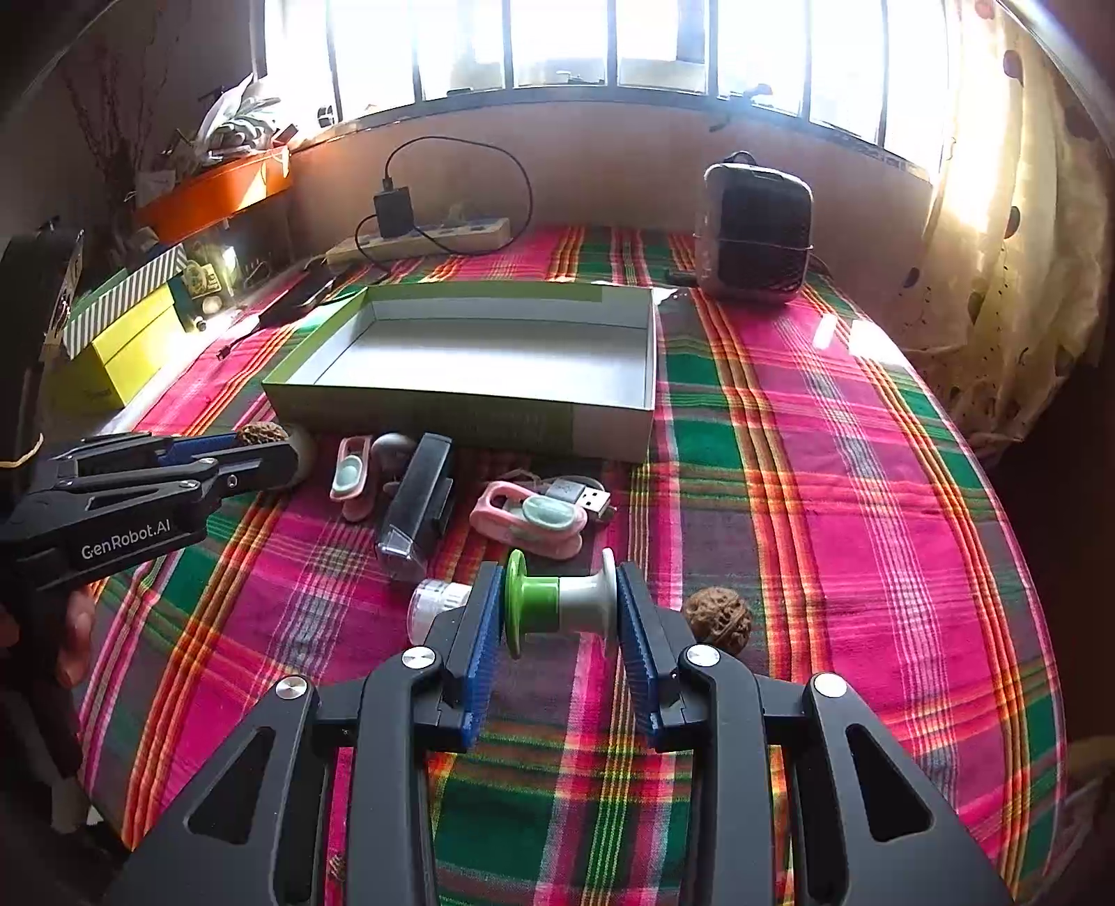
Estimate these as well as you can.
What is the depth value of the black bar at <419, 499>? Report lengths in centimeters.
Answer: 17.3
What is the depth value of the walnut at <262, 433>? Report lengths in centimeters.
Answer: 16.0
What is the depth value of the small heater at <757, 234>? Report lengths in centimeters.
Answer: 30.7
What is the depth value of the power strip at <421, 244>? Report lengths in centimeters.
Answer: 47.6
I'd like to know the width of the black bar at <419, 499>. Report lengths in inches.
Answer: 0.9
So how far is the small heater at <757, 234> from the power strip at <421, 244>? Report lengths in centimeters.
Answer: 39.4
